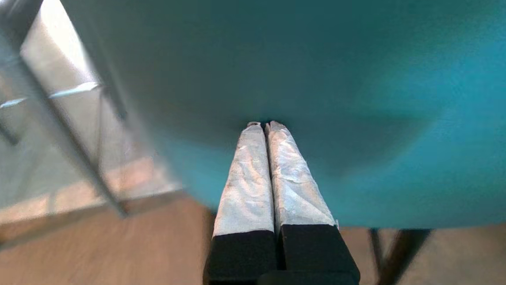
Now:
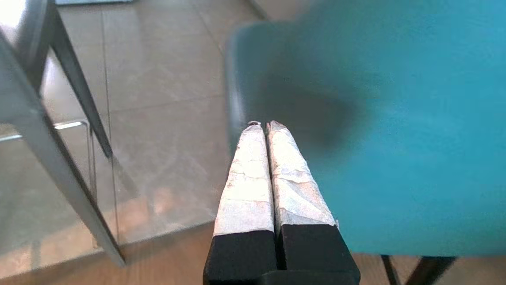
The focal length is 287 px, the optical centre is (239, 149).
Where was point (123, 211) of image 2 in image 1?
[129, 170]
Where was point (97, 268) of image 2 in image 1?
[101, 218]
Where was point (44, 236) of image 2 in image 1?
[59, 187]
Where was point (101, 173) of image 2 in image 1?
[111, 135]
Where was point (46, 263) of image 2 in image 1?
[59, 210]
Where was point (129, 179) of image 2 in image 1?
[138, 141]
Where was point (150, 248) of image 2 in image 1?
[149, 204]
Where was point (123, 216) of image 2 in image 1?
[128, 174]
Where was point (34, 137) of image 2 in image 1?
[17, 84]
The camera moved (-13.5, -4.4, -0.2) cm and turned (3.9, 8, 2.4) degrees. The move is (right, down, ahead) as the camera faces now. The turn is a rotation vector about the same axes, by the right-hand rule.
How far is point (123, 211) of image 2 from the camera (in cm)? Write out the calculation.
Same point in image 1: (129, 170)
Lens distortion: small
Without the rotation = (129, 170) rotated by (-3.9, -8, -2.4) degrees = (80, 198)
Shift in x = 80 - 123 = -43 px
Pixels from centre = 80 - 239 = -159 px
Depth = (focal length * move right - pixels from centre * move ahead) / shift = (287 * (-13.5) - (-159) * (-0.2)) / (-43) = (-3874.5 - 31.8) / (-43) = -3906.3 / (-43) = 90.8 cm
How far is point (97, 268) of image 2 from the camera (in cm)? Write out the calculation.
Same point in image 1: (101, 218)
Lens distortion: small
Without the rotation = (101, 218) rotated by (-3.9, -8, -2.4) degrees = (48, 253)
Shift in x = 48 - 97 = -49 px
Pixels from centre = 48 - 239 = -191 px
Depth = (focal length * move right - pixels from centre * move ahead) / shift = (287 * (-13.5) - (-191) * (-0.2)) / (-49) = (-3874.5 - 38.2) / (-49) = -3912.7 / (-49) = 79.9 cm
